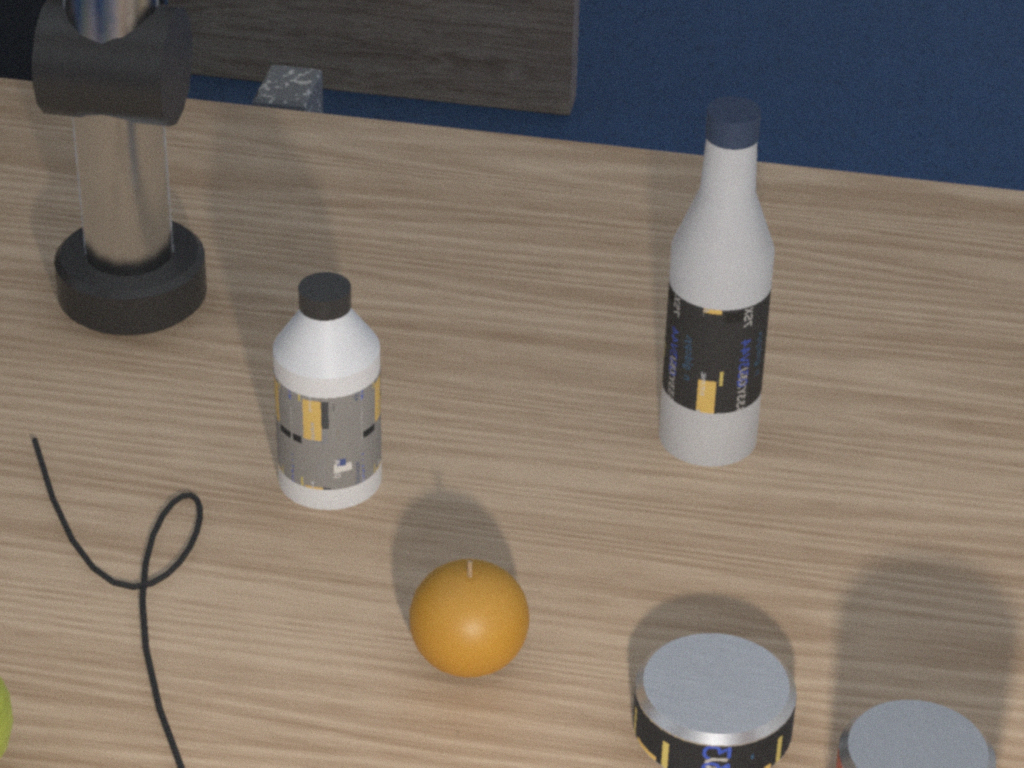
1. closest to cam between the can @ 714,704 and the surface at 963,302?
can @ 714,704
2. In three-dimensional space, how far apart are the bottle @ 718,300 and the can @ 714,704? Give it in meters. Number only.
0.26
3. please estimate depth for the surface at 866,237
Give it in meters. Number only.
1.78
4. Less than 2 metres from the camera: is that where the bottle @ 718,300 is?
yes
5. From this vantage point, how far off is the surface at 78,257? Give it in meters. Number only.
1.68
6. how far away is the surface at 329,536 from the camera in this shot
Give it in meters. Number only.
1.52
